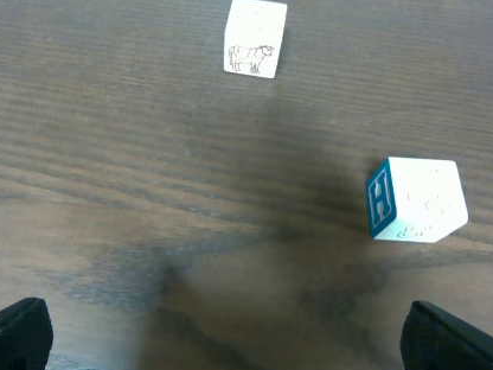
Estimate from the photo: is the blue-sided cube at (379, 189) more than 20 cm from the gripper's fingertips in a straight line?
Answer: No.
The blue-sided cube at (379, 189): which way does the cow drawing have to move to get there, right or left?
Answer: Right.
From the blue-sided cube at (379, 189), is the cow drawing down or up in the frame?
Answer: Up.
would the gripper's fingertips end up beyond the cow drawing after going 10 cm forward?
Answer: No.
